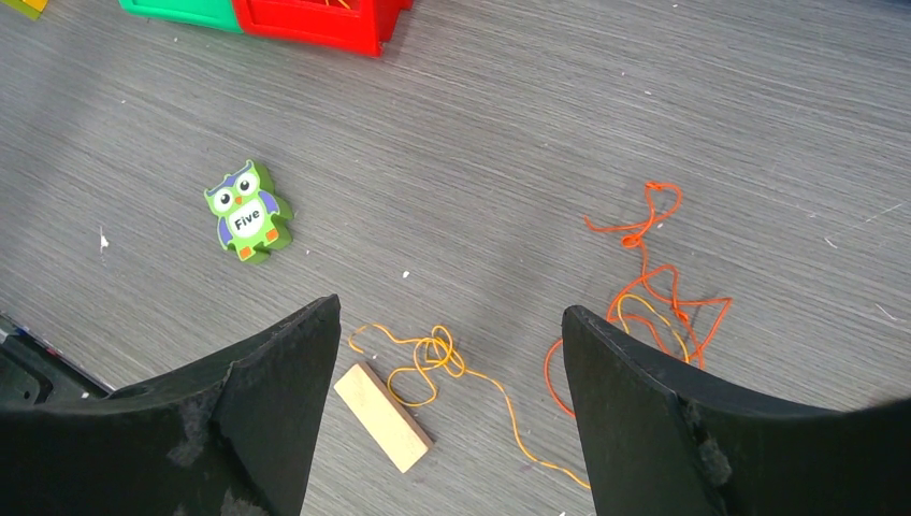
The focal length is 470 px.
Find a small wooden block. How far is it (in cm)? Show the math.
Pixel: (393, 429)
Edges: (347, 373), (418, 458)
Size in the image = √((418 − 347)² + (458 − 373)²) = 111 px
Physical size ≈ 7.3 cm
Distance = focal length × physical size / size in the image = 470 × 7.3 / 111 = 30.9 cm
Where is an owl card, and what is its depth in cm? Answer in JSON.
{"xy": [251, 212], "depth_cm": 34.6}
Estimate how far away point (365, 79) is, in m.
0.36
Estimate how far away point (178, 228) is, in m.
0.38
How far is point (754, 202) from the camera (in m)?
0.29
